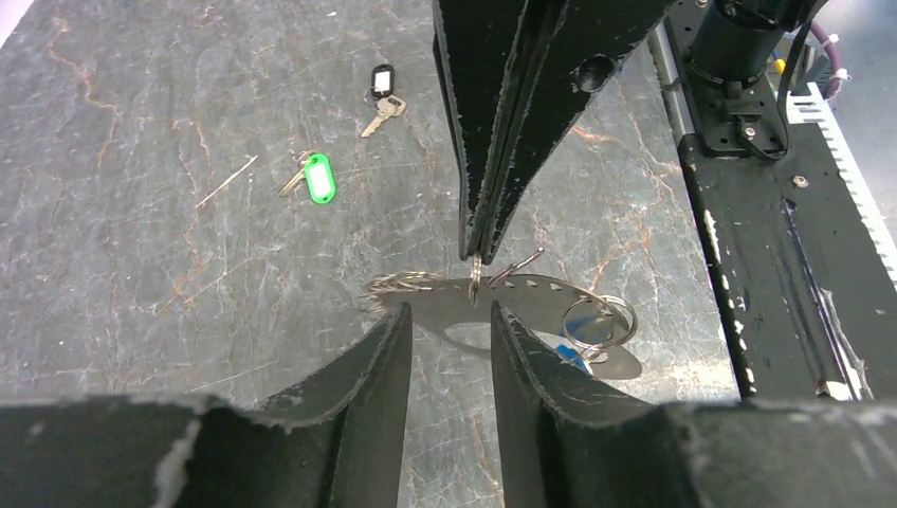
Q1. State whether the green tag appears left or right of the gripper.
A1. left

Q2. depth of the green tag
A2. roughly 38.7 cm

